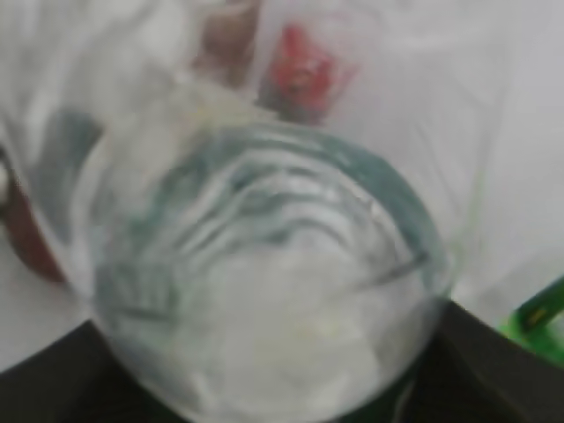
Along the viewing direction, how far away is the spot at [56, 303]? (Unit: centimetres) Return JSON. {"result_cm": 29.1}
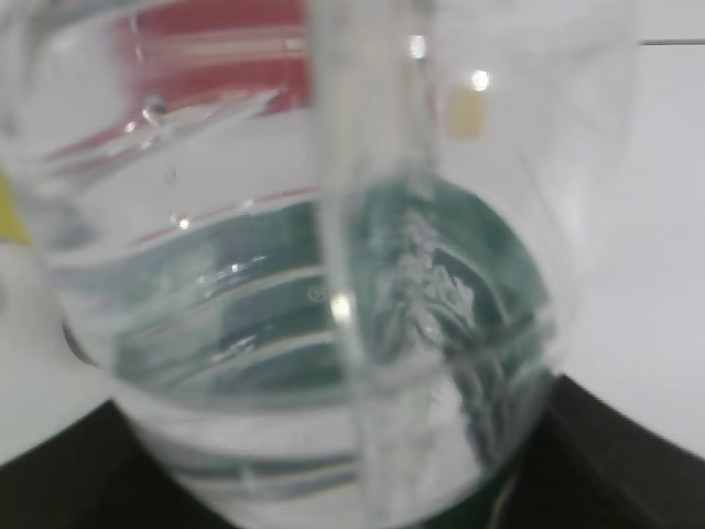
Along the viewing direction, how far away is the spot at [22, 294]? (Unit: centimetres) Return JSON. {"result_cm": 32.4}
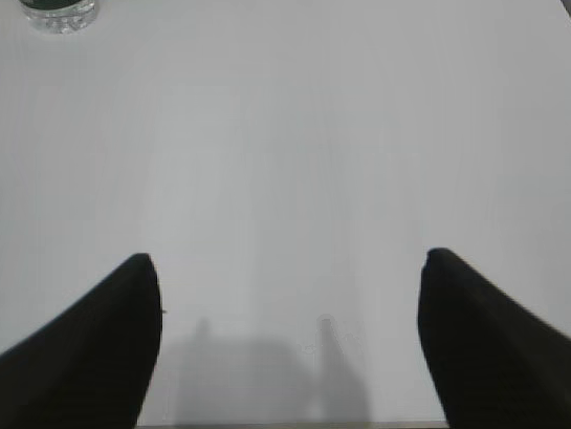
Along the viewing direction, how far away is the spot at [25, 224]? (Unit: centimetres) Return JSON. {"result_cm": 33.3}
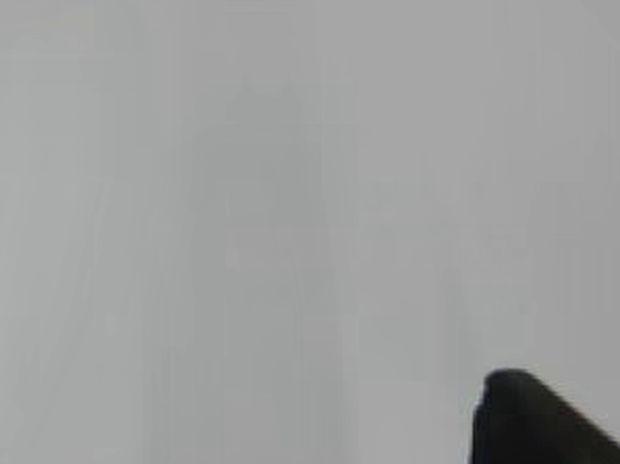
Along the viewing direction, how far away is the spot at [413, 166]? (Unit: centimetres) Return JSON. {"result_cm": 37.3}
